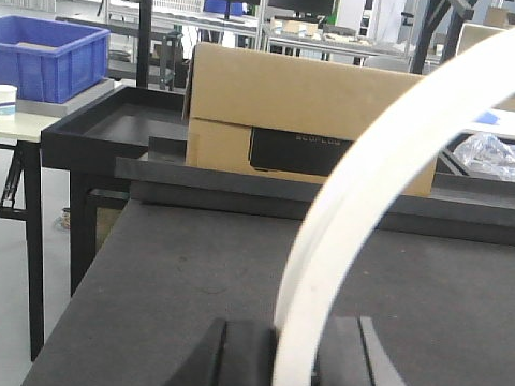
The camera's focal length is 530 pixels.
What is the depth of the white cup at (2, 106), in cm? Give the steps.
True size ≈ 8.6 cm
Endpoints: (2, 85), (2, 119)
Size in the image = 119 − 85 = 34 px
Distance from the camera = focal length × true size ÷ size in the image = 530 × 8.6 ÷ 34 = 134.1 cm
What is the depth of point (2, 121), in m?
1.348
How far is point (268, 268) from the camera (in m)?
0.811
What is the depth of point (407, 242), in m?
0.968
